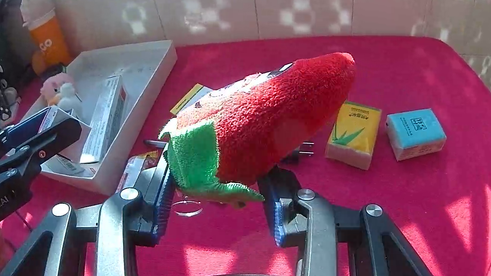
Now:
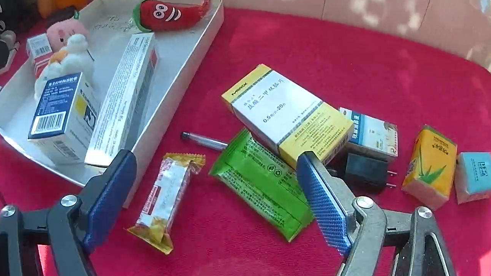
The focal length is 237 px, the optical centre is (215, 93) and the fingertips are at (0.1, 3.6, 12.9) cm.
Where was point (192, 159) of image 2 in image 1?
[149, 154]
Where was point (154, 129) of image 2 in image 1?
[123, 139]
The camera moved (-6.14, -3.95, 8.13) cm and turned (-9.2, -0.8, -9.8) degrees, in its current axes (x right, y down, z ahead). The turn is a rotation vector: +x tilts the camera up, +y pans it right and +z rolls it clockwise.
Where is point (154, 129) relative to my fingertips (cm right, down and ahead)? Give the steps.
Match in image 1: (123, 139)
Lens distortion: small
With the camera's turn undone = (123, 139) rotated by (9.2, 0.8, 9.8) degrees = (125, 85)
Disparity in y = 85 - 129 = -44 px
Pixels from centre = 85 - 93 = -8 px
Depth = (focal length * move down - pixels from centre * move ahead) / disparity = (237 * (-3.95) - (-8) * 8.13) / (-44) = (-936.15 - (-65.04)) / (-44) = -871.11 / (-44) = 19.8 cm
Right of the camera ≈ -5.3 cm
Down from the camera ≈ 3.1 cm
From the fingertips = (right, down, depth) - fingertips = (-5.3, 3.1, 19.8) - (0.1, 3.6, 12.9) = (-5.4, -0.5, 6.9) cm
Would the fingertips close on that exact spot? no
